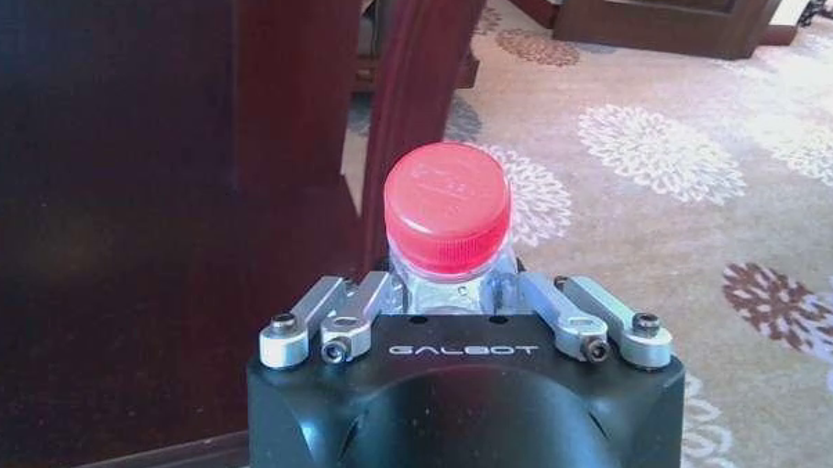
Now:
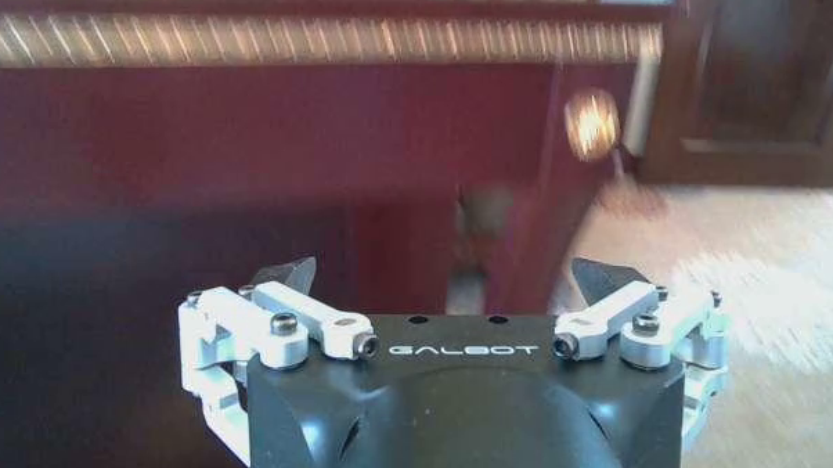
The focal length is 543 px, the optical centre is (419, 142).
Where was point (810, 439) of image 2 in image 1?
[679, 255]
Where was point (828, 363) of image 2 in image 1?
[703, 194]
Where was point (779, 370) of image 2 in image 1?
[662, 201]
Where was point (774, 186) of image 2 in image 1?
[680, 50]
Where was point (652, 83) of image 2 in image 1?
out of view
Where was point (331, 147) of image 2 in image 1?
out of view
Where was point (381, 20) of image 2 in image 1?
out of view
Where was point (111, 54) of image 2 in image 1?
out of view
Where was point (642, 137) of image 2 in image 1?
out of view
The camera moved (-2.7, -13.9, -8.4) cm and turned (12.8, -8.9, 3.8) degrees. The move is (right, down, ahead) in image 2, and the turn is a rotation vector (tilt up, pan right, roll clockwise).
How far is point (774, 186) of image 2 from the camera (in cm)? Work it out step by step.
Match in image 1: (680, 50)
Lens distortion: small
With the camera's turn undone = (680, 50) rotated by (-12.8, 8.9, -3.8) degrees = (784, 148)
Disparity in y = 148 - 186 = -38 px
Pixels from centre = 148 - 142 = 6 px
Depth = (focal length · move down - pixels from centre · move ahead) / disparity = (543 · (-13.9) - 6 · (-8.4)) / (-38) = (-7547.7 - (-50.4)) / (-38) = -7497.3 / (-38) = 197.3 cm
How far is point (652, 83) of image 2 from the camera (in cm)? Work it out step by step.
Match in image 1: out of view, so can't triangulate
Depth by eye ≈ 185.2 cm
